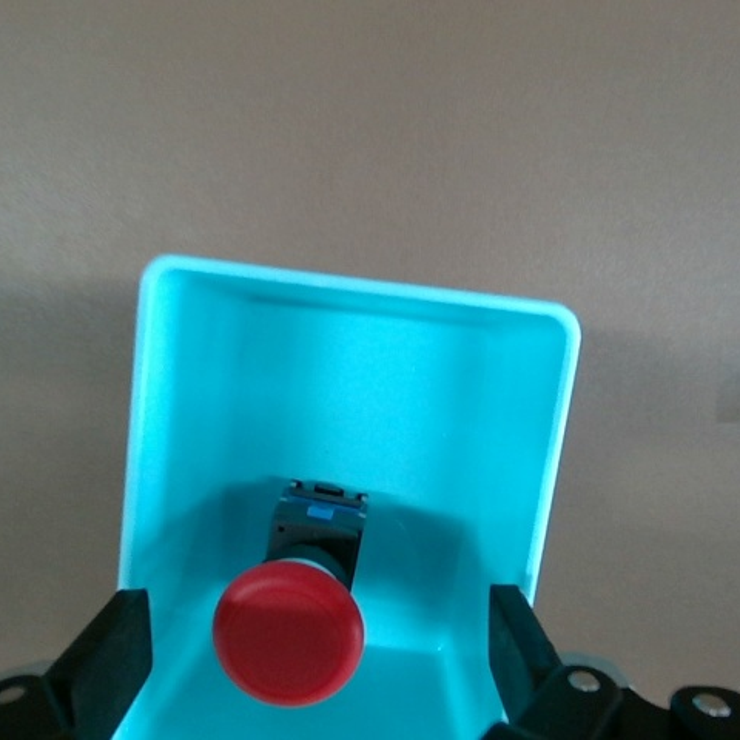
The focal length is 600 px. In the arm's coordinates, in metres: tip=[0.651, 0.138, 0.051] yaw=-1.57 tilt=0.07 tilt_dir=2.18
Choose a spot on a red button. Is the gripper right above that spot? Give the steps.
Red button: pixel (287, 620)
Going straight down, the gripper lands at: (321, 602)
Gap right in the image ≈ -0.006 m
Gap up in the image ≈ 0.005 m, after correcting for the viewing angle (in raw pixels, the point is below the landing spot)
Image right, in the arm's axes = (cos(yaw), sin(yaw)) = (cos(-1.57), sin(-1.57)) = (0.001, -1.000)
Image up, in the arm's axes = (-sin(yaw), cos(yaw)) = (1.000, 0.001)
Move = gap right * image right + gap up * image up = -0.006 * (0.001, -1.000) + 0.005 * (1.000, 0.001) = (0.005, 0.006) m
New position = tip + move = (0.651, 0.138) + (0.005, 0.006) = (0.656, 0.144) m
Distance to move = sqrt(0.005^2 + 0.006^2) = 0.008 m
Lined up (within 0.02 m)? 0.008 < 0.02, so yes
